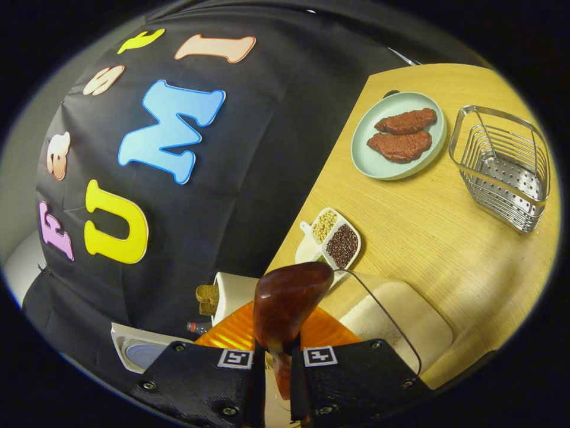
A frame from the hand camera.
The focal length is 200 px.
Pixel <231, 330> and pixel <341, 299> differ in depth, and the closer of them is pixel <231, 330>.
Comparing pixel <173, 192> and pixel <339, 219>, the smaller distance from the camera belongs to pixel <339, 219>.
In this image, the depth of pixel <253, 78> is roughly 44.0 cm.
